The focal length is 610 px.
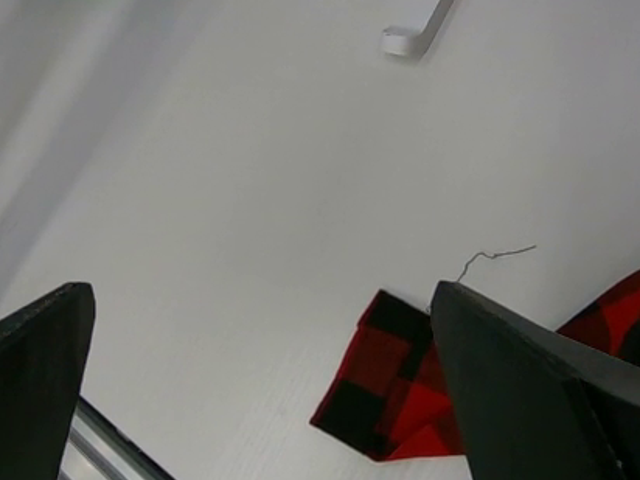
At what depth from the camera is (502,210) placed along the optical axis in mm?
417

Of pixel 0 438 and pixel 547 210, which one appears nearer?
pixel 0 438

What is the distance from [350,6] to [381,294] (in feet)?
0.833

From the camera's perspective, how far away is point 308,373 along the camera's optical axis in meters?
0.426

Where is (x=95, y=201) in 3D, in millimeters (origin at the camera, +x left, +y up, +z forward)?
(206, 36, 543)

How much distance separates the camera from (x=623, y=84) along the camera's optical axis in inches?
16.41

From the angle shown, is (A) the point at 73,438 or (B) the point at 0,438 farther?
(A) the point at 73,438

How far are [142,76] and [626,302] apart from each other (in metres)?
0.452

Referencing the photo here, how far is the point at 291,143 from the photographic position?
1.610 feet

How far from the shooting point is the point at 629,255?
38.3 cm

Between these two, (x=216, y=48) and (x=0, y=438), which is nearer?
(x=0, y=438)

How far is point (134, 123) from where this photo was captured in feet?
1.830

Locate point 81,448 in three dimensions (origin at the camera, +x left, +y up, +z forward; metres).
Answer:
(0.186, -0.162, 0.465)

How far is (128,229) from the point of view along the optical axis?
52.0cm

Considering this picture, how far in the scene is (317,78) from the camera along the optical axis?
50.3 cm

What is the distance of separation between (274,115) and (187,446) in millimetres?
268

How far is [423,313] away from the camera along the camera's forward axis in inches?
16.11

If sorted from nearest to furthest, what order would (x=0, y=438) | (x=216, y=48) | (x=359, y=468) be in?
(x=0, y=438), (x=359, y=468), (x=216, y=48)

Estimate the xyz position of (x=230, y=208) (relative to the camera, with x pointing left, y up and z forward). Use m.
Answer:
(0.073, 0.025, 0.491)

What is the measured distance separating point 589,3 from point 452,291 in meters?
0.388

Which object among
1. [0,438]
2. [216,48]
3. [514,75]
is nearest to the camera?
[0,438]

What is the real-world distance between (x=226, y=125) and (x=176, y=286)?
0.478 ft

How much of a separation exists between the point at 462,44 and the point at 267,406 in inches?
12.00
